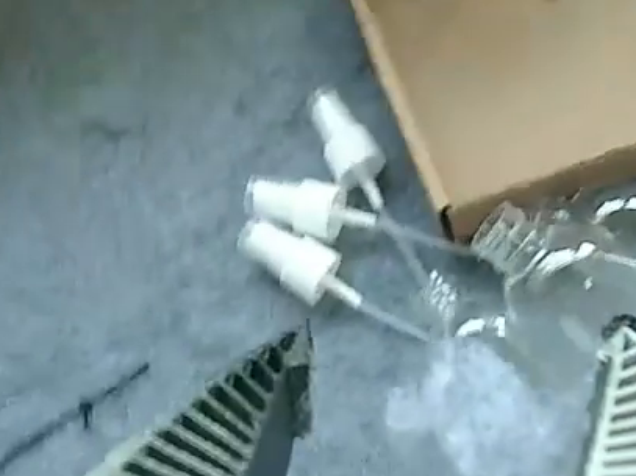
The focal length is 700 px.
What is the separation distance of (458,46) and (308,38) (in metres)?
0.072

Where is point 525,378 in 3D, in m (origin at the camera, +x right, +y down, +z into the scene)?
(0.080, 0.054, 0.270)

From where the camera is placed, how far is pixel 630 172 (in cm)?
27.0

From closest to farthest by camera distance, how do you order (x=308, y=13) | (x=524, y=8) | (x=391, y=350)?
(x=391, y=350)
(x=524, y=8)
(x=308, y=13)

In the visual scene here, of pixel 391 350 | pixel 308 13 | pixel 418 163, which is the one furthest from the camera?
pixel 308 13

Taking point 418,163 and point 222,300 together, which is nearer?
point 418,163

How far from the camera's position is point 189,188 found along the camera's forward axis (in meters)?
0.333

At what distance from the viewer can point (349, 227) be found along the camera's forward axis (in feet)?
1.007

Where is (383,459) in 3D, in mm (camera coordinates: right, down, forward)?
(26, 87, 276)

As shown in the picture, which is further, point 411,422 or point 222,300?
point 222,300

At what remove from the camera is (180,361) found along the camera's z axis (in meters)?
0.310

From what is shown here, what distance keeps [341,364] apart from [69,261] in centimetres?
14.3

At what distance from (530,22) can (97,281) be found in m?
0.229

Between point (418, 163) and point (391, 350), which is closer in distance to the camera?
point (418, 163)

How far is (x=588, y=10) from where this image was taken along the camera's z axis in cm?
30.4

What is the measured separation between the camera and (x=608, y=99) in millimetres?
291

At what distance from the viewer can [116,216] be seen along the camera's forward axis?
0.340 m

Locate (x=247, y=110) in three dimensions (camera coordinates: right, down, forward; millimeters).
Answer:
(-34, -61, 337)

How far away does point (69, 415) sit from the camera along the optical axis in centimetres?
31.7

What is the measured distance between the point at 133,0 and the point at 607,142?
0.246 meters

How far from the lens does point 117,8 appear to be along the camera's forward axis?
1.227 feet

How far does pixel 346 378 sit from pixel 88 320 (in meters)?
0.125

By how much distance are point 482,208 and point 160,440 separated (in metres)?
0.184
